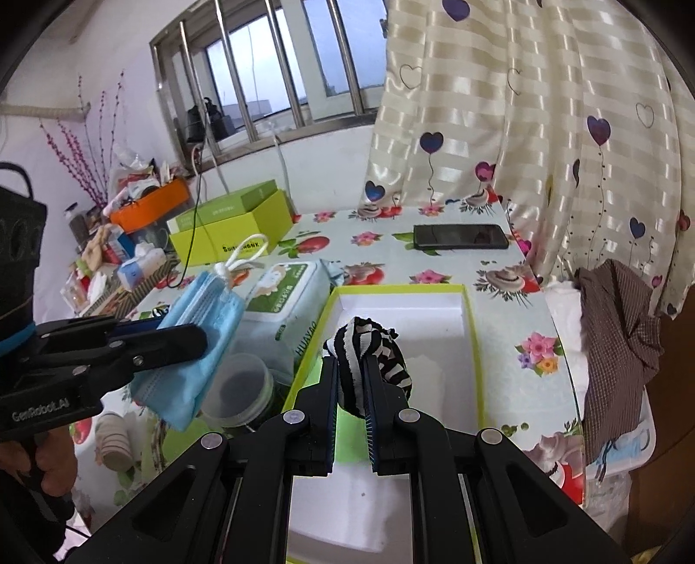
Depth to the surface at 553,188, please.

approx. 367 mm

Camera-to-surface at 470,310 range?

approx. 244 mm

Tell me the distance from the camera to the surface at 197,224.

approx. 495 mm

Find the real distance, not the image one, between the surface at 271,110 and the surface at 228,224.

approx. 395 mm

What's the depth to the surface at 271,110?

approx. 599 mm

Tell me the distance from the viewpoint to the surface at 228,224.

approx. 481 mm

camera distance: the surface at 485,323 less than the surface at 458,219? Return a boolean.

true

